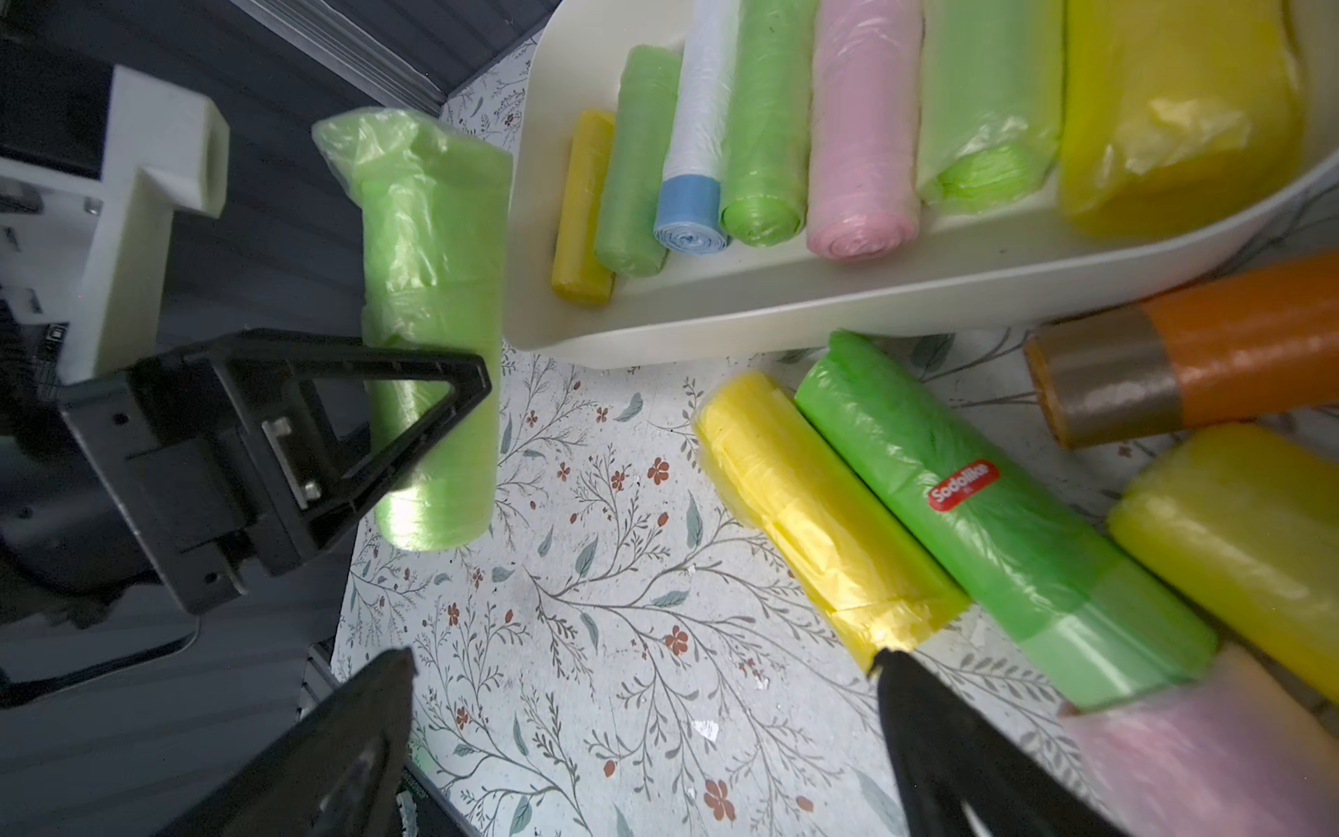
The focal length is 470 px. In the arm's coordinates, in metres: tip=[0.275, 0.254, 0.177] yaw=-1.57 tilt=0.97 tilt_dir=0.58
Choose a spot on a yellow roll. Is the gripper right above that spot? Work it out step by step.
Yellow roll: pixel (886, 597)
Where the gripper would land: (842, 624)
Gap right in the picture ≈ 0.017 m
Gap up in the picture ≈ 0.011 m
Picture right, in the arm's axes = (cos(yaw), sin(yaw)) = (cos(-1.57), sin(-1.57)) = (0.001, -1.000)
Picture up, in the arm's axes = (-sin(yaw), cos(yaw)) = (1.000, 0.001)
Move = gap right × picture right + gap up × picture up = 0.017 × (0.001, -1.000) + 0.011 × (1.000, 0.001) = (0.011, -0.017) m
New position = tip + move = (0.275, 0.254) + (0.011, -0.017) = (0.286, 0.237) m
Length of the move = √(0.011² + (-0.017)²) = 0.02025 m
Lined up (within 0.02 m)? 0.02025 ≥ 0.02, so no
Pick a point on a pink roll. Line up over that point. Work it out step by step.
Pink roll: pixel (867, 36)
Where the gripper would land: (842, 624)
Gap right in the picture ≈ 0.044 m
Gap up in the picture ≈ 0.241 m
Picture right, in the arm's axes = (cos(yaw), sin(yaw)) = (cos(-1.57), sin(-1.57)) = (0.001, -1.000)
Picture up, in the arm's axes = (-sin(yaw), cos(yaw)) = (1.000, 0.001)
Move = gap right × picture right + gap up × picture up = 0.044 × (0.001, -1.000) + 0.241 × (1.000, 0.001) = (0.241, -0.044) m
New position = tip + move = (0.275, 0.254) + (0.241, -0.044) = (0.516, 0.210) m
Length of the move = √(0.241² + (-0.044)²) = 0.245 m
Lined up before moving (within 0.02 m)? 0.245 ≥ 0.02, so no
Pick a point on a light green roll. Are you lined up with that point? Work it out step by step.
Light green roll: pixel (764, 190)
Where the gripper would land: (842, 624)
Gap right in the picture ≈ -0.013 m
Gap up in the picture ≈ 0.192 m
Picture right, in the arm's axes = (cos(yaw), sin(yaw)) = (cos(-1.57), sin(-1.57)) = (0.001, -1.000)
Picture up, in the arm's axes = (-sin(yaw), cos(yaw)) = (1.000, 0.001)
Move = gap right × picture right + gap up × picture up = -0.013 × (0.001, -1.000) + 0.192 × (1.000, 0.001) = (0.192, 0.013) m
New position = tip + move = (0.275, 0.254) + (0.192, 0.013) = (0.467, 0.267) m
Length of the move = √(0.192² + 0.013²) = 0.192 m
Lined up (within 0.02 m)? 0.192 ≥ 0.02, so no
